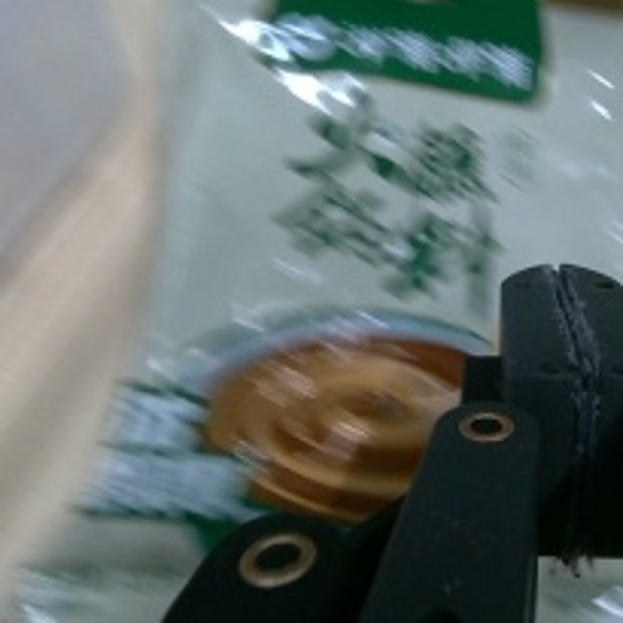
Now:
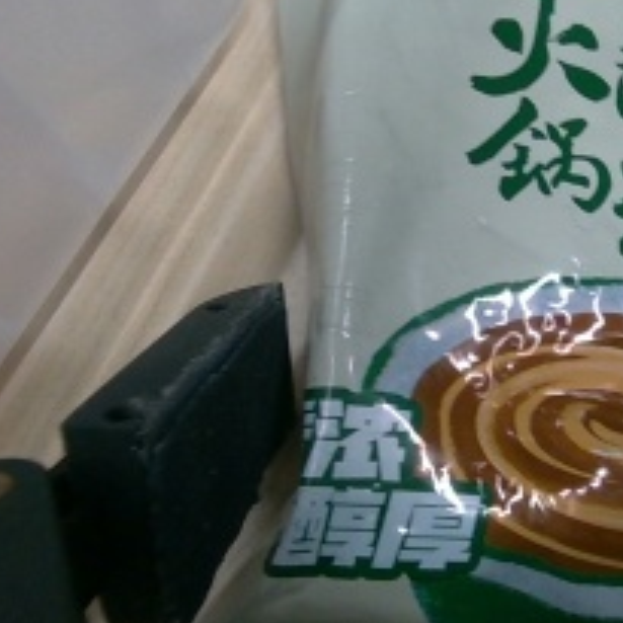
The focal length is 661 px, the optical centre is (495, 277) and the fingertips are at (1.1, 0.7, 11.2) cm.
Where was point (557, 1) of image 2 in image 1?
[370, 106]
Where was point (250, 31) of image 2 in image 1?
[130, 126]
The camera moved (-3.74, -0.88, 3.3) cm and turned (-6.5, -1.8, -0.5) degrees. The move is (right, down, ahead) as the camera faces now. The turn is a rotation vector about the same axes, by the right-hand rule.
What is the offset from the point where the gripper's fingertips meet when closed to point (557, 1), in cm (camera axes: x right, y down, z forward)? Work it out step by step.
Match in image 1: (370, 106)
Lens distortion: small
With the camera's turn undone = (370, 106) rotated by (6.5, 1.8, 0.5) degrees = (389, 23)
Parallax in x = 389 - 557 = -168 px
Pixels from centre = 389 - 495 = -106 px
Depth = (focal length × move right - pixels from centre × move ahead) / parallax = (661 × (-3.74) - (-106) × 3.3) / (-168) = (-2472.14 - (-349.8)) / (-168) = -2122.34 / (-168) = 12.6 cm
Right of the camera = (x - centre x) × depth / focal length = (557 - 495) × 12.6 / 661 = 1.2 cm
Down from the camera = (y - centre y) × depth / focal length = (1 - 277) × 12.6 / 661 = -5.3 cm
Offset = (right, down, depth) - fingertips = (1.2, -5.3, 12.6) - (1.1, 0.7, 11.2) = (0.1, -6.0, 1.4) cm
Between the fingers? no
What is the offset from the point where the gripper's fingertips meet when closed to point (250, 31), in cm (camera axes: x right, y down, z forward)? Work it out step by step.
Match in image 1: (130, 126)
Lens distortion: small
With the camera's turn undone = (130, 126) rotated by (6.5, 1.8, 0.5) degrees = (147, 45)
Parallax in x = 147 - 250 = -103 px
Pixels from centre = 147 - 495 = -348 px
Depth = (focal length × move right - pixels from centre × move ahead) / parallax = (661 × (-3.74) - (-348) × 3.3) / (-103) = (-2472.14 - (-1148.4)) / (-103) = -1323.74 / (-103) = 12.9 cm
Right of the camera = (x - centre x) × depth / focal length = (250 - 495) × 12.9 / 661 = -4.8 cm
Down from the camera = (y - centre y) × depth / focal length = (31 - 277) × 12.9 / 661 = -4.8 cm
Offset = (right, down, depth) - fingertips = (-4.8, -4.8, 12.9) - (1.1, 0.7, 11.2) = (-5.9, -5.5, 1.7) cm
Between the fingers? no
